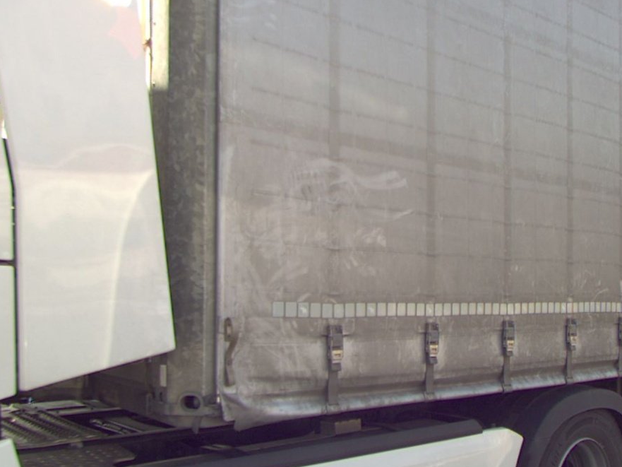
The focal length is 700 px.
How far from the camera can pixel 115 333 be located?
206cm

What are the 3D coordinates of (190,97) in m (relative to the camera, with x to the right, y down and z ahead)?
(-0.39, -0.42, 2.34)

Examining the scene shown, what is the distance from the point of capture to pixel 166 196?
2.39 m

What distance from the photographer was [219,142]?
91.6 inches

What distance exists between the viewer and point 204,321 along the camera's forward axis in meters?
2.26

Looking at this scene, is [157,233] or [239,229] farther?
[239,229]

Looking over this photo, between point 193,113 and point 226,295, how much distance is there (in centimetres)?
57

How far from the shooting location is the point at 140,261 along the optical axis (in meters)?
2.11

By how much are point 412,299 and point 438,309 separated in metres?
0.18

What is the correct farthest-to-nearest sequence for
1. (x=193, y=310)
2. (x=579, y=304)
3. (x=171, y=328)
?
(x=579, y=304), (x=193, y=310), (x=171, y=328)

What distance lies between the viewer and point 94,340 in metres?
2.01

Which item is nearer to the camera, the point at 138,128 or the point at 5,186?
the point at 5,186

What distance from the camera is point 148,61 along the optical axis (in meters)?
2.18

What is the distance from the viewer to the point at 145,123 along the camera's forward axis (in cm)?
215

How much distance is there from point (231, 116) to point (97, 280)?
680mm

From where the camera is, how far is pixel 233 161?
2.35m

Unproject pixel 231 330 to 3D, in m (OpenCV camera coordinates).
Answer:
(-0.26, 0.30, 2.26)

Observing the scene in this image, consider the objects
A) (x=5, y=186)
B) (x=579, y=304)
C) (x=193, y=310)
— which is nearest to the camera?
(x=5, y=186)

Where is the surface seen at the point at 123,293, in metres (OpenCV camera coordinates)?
(-0.55, 0.17, 2.06)

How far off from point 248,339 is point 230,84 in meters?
0.80

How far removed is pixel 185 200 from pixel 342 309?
0.65m

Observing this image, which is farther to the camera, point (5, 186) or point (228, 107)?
point (228, 107)

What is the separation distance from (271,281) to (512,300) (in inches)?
49.0
